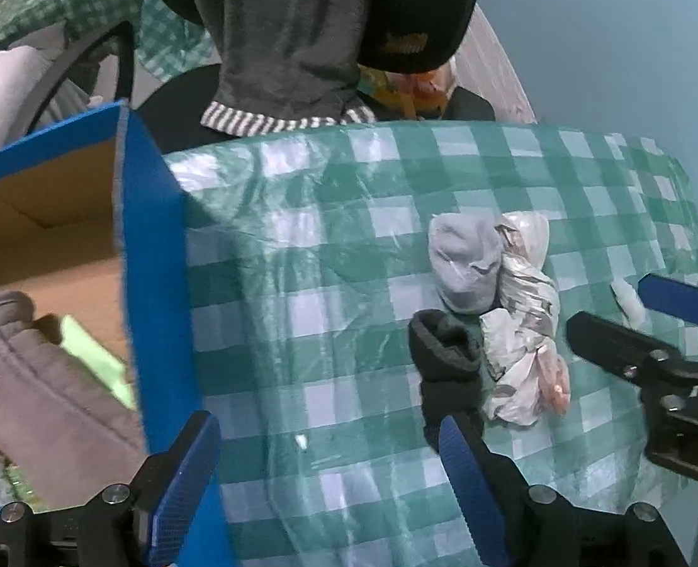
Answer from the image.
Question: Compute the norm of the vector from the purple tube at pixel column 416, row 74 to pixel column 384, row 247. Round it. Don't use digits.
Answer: no purple tube in this image

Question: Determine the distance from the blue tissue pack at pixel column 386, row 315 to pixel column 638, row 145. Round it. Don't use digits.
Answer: not in frame

